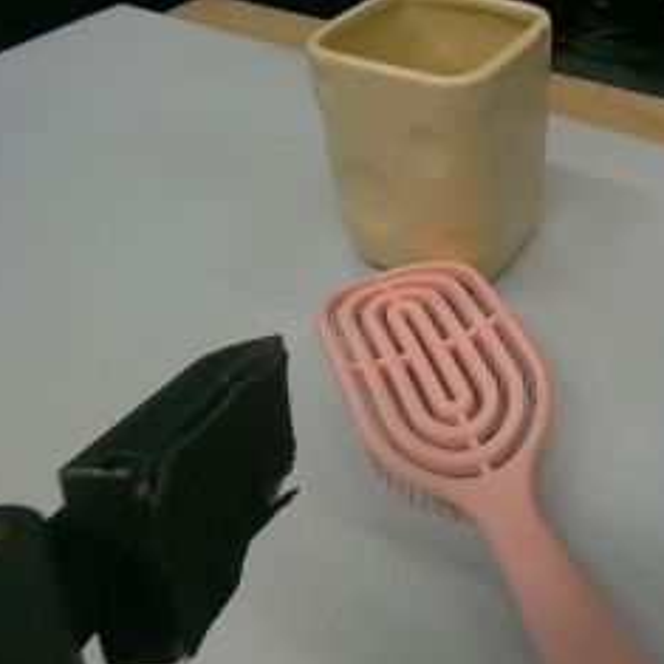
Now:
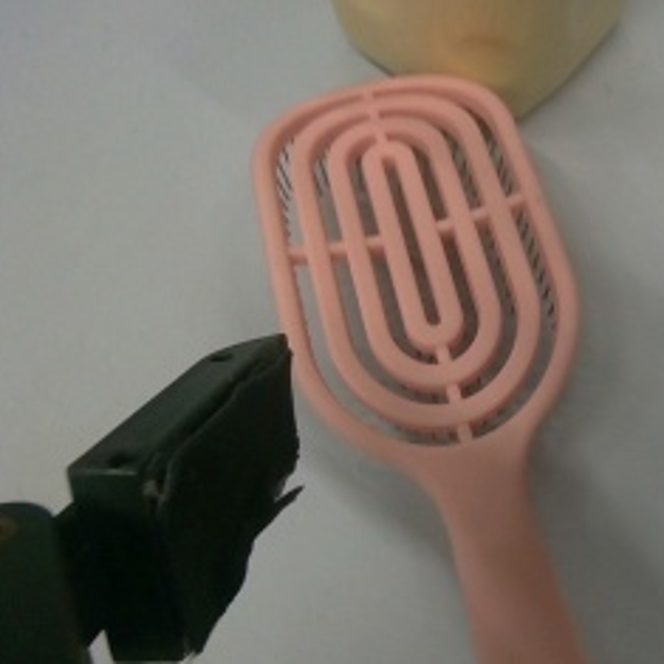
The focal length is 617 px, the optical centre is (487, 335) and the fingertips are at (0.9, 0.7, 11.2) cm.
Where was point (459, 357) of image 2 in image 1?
[473, 419]
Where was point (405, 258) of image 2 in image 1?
[427, 363]
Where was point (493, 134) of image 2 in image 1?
[471, 288]
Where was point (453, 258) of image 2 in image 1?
[459, 360]
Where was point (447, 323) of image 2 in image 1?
[462, 399]
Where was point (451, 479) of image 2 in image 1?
[481, 499]
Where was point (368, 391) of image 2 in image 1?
[416, 446]
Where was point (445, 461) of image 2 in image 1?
[475, 488]
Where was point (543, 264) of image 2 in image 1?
[520, 355]
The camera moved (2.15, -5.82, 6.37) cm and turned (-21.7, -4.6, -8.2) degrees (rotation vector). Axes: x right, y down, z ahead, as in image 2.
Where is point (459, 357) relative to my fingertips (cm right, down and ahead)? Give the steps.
Match in image 1: (473, 419)
Lens distortion: small
Corrected for the turn = (473, 419) rotated by (21.7, 4.6, 8.2) degrees = (528, 183)
Shift in y = 183 - 357 = -174 px
Pixels from centre = 183 - 335 = -152 px
Depth = (focal length * move down - pixels from centre * move ahead) / shift = (617 * (-5.82) - (-152) * 6.37) / (-174) = (-3590.94 - (-968.24)) / (-174) = -2622.7 / (-174) = 15.1 cm
Right of the camera = (x - centre x) * depth / focal length = (459 - 487) * 15.1 / 617 = -0.7 cm
Down from the camera = (y - centre y) * depth / focal length = (357 - 335) * 15.1 / 617 = 0.5 cm
From the fingertips = (right, down, depth) - fingertips = (-0.7, 0.5, 15.1) - (0.9, 0.7, 11.2) = (-1.6, -0.2, 3.9) cm
Between the fingers? no
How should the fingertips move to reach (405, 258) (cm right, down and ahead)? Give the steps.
Match in image 1: (427, 363)
Lens distortion: small
Corrected for the turn = (427, 363) rotated by (21.7, 4.6, 8.2) degrees = (489, 117)
Shift in y = 117 - 258 = -141 px
Pixels from centre = 117 - 335 = -218 px
Depth = (focal length * move down - pixels from centre * move ahead) / shift = (617 * (-5.82) - (-218) * 6.37) / (-141) = (-3590.94 - (-1388.66)) / (-141) = -2202.28 / (-141) = 15.6 cm
Right of the camera = (x - centre x) * depth / focal length = (405 - 487) * 15.6 / 617 = -2.1 cm
Down from the camera = (y - centre y) * depth / focal length = (258 - 335) * 15.6 / 617 = -1.9 cm
From the fingertips = (right, down, depth) - fingertips = (-2.1, -1.9, 15.6) - (0.9, 0.7, 11.2) = (-3.0, -2.6, 4.4) cm
Between the fingers? no
